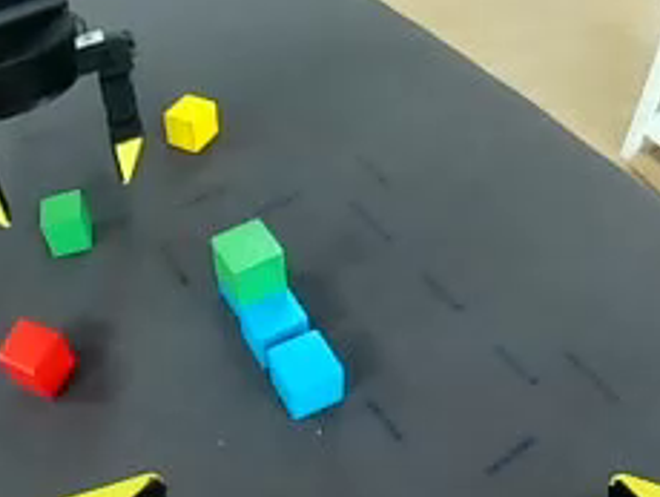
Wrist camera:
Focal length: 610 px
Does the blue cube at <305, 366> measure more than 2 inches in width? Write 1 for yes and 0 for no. 0
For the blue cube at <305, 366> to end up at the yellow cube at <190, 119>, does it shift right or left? Left
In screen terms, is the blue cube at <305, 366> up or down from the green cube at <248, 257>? Down
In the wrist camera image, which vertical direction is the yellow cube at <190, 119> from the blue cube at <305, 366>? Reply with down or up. Up
